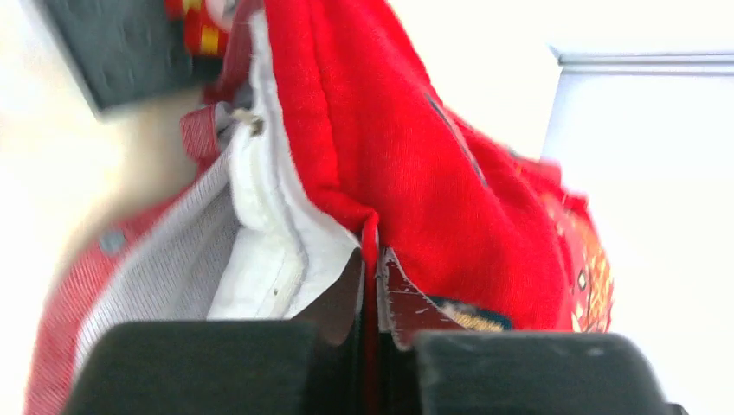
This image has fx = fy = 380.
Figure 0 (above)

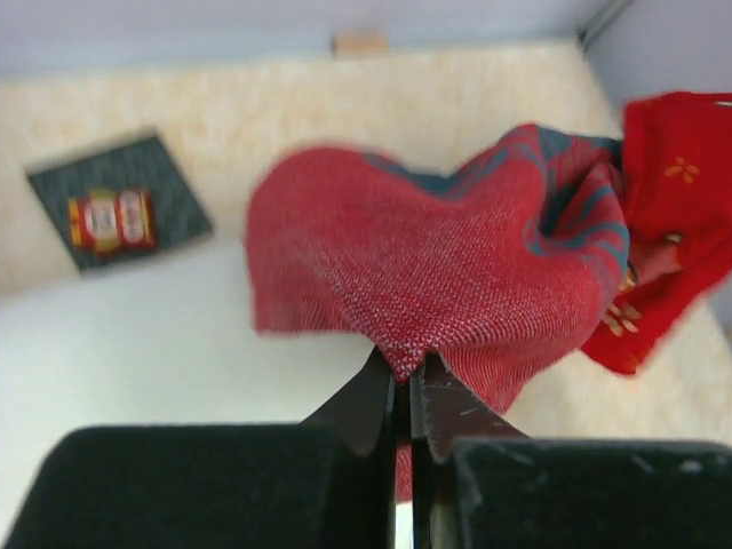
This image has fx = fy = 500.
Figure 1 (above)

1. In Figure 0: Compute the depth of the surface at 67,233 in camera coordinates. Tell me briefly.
The depth is 18.7 cm.
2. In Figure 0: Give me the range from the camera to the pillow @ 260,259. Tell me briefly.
About 16.9 cm.
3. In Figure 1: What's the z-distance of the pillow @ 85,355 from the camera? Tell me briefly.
34.0 cm from the camera.
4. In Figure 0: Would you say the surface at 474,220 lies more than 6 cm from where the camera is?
yes
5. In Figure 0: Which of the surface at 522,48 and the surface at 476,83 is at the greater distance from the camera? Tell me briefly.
The surface at 522,48 lies farther out.
